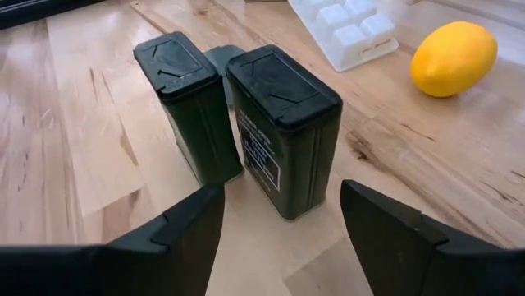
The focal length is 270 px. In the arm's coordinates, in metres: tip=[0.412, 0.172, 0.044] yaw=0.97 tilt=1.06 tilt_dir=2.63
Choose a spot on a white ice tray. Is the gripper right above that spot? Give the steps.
White ice tray: pixel (350, 30)
Going straight down, the gripper lands at: (293, 241)
Gap right in the picture ≈ 0.065 m
Gap up in the picture ≈ 0.181 m
Picture right, in the arm's axes = (cos(yaw), sin(yaw)) = (cos(0.97), sin(0.97)) = (0.565, 0.825)
Picture up, in the arm's axes = (-sin(yaw), cos(yaw)) = (-0.825, 0.565)
Move = gap right · picture right + gap up · picture up = 0.065 · (0.565, 0.825) + 0.181 · (-0.825, 0.565) = (-0.113, 0.156) m
Target = tip + move = (0.412, 0.172) + (-0.113, 0.156) = (0.299, 0.328) m
Distance to move = √((-0.113)² + 0.156²) = 0.193 m
Lined up (within 0.02 m)? 0.193 ≥ 0.02, so no
